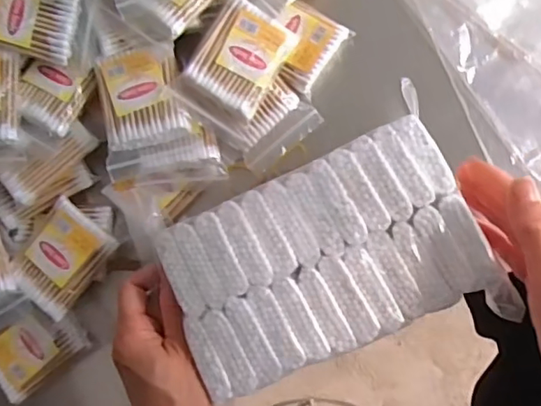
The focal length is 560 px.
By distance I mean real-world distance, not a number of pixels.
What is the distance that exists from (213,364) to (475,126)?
253 millimetres

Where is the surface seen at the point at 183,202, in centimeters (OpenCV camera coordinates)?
(-6.5, -0.1, 41.1)

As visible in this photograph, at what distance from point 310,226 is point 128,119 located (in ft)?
0.49

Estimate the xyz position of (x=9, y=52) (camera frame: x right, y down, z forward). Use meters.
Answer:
(-0.183, -0.106, 0.382)

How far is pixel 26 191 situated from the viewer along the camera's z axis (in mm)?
392

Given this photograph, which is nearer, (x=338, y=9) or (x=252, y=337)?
(x=252, y=337)

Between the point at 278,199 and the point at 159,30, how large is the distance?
0.15 m

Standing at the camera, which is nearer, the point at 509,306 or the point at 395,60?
the point at 509,306

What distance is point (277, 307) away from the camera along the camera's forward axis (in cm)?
34.3

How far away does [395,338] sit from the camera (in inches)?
33.37

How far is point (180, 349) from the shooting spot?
0.35 m

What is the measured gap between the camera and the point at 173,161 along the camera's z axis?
1.290ft

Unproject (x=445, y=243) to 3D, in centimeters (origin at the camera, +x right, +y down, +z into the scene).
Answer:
(10.3, 2.4, 33.7)

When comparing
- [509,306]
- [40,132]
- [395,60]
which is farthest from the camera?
[395,60]

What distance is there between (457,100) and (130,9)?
9.64 inches

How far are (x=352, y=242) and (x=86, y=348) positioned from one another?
21.8cm

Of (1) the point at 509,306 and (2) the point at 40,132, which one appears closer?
(1) the point at 509,306

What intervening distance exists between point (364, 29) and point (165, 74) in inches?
6.30

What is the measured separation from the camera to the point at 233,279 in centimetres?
34.4

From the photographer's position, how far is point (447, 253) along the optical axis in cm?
33.6

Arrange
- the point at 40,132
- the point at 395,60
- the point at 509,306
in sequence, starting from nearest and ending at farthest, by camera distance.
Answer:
the point at 509,306
the point at 40,132
the point at 395,60

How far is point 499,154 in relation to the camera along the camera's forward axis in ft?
1.36

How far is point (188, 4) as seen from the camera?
1.249ft
